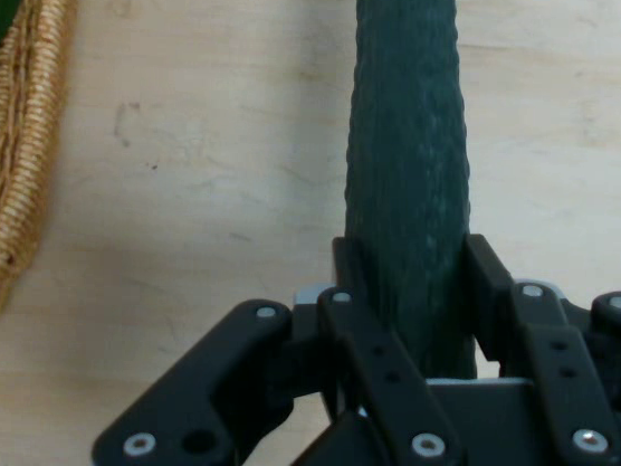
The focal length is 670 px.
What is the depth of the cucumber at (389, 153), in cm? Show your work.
Physical size ≈ 3.5 cm
Edges: (347, 155), (466, 152)
Size in the image = sqrt((466 - 347)^2 + (155 - 152)^2) = 119 px
Distance = focal length * physical size / size in the image = 670 * 3.5 / 119 = 19.7 cm
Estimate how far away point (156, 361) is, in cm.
28.4
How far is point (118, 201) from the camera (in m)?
0.304
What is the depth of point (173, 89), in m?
0.319
